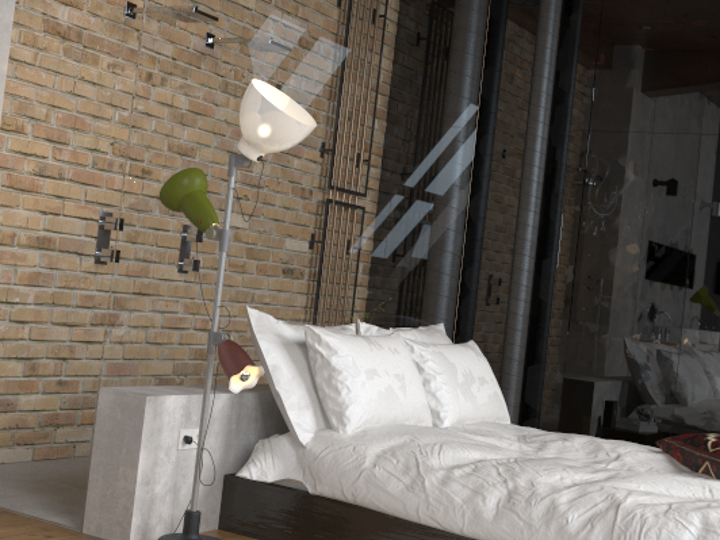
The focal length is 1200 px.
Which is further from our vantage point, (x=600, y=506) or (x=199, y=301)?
(x=199, y=301)

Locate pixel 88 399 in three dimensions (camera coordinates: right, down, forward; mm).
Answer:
(-1271, 609, 5570)

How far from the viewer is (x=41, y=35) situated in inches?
200

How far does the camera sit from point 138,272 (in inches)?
164

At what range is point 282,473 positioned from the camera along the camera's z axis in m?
4.26

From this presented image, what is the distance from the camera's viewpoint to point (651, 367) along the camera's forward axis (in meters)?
6.90

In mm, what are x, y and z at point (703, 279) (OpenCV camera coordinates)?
(1888, 49, 6798)

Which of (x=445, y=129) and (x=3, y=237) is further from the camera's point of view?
(x=445, y=129)

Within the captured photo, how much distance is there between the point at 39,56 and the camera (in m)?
5.09

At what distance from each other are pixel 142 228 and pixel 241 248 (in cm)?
62

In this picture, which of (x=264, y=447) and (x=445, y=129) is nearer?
(x=264, y=447)

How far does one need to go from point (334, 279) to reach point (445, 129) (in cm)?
127

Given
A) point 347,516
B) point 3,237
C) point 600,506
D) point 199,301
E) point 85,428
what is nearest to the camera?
point 600,506

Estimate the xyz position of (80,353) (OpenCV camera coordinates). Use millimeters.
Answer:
(-1291, 389, 5485)

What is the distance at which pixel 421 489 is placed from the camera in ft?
13.1

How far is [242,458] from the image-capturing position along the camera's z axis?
14.7 ft

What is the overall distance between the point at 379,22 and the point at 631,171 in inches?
86.3

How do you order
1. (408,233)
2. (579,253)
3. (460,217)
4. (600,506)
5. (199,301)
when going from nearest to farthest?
(600,506), (199,301), (408,233), (460,217), (579,253)

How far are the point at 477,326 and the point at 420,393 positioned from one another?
106 inches

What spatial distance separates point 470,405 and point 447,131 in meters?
1.67

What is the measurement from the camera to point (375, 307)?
5.72 metres

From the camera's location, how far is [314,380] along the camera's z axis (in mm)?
4447

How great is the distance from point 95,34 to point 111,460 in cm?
223
